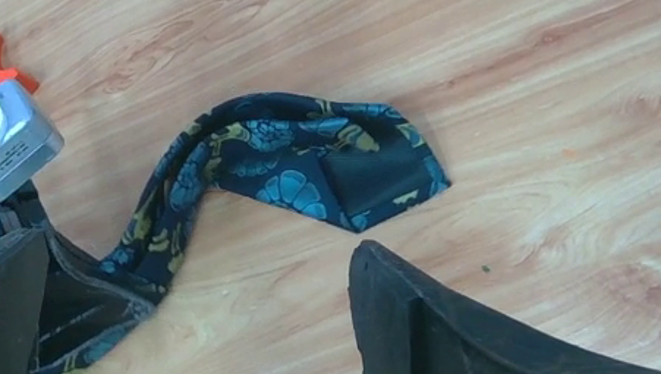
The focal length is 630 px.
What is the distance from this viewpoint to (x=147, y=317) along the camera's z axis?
378 millimetres

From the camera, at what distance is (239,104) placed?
371 millimetres

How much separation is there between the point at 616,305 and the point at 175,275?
0.790 feet

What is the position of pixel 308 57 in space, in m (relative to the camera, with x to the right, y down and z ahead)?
(-0.015, -0.082, 0.402)

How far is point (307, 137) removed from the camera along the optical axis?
0.37 metres

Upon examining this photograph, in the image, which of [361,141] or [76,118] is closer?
[361,141]

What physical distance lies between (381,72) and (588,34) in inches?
4.32

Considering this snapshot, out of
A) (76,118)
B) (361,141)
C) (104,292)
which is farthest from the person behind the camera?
(76,118)

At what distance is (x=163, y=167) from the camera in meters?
0.38

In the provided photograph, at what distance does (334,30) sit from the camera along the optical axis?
40.2 centimetres

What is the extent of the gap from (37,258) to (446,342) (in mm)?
94

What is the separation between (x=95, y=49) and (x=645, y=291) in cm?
37.8

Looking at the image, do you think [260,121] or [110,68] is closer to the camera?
[260,121]

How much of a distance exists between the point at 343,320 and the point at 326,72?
0.15 m

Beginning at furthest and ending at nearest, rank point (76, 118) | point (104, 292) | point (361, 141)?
point (76, 118) → point (361, 141) → point (104, 292)

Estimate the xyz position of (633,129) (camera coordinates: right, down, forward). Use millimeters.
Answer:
(149, -29, 344)

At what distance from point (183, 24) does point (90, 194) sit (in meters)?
0.14

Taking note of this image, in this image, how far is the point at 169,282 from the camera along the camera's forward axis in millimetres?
386

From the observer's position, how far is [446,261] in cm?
35.2

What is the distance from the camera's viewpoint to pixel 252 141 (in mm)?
378

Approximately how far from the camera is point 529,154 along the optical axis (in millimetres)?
354

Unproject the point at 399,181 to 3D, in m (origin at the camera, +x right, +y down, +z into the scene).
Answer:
(0.036, -0.004, 0.362)

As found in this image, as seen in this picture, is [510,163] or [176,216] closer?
[510,163]
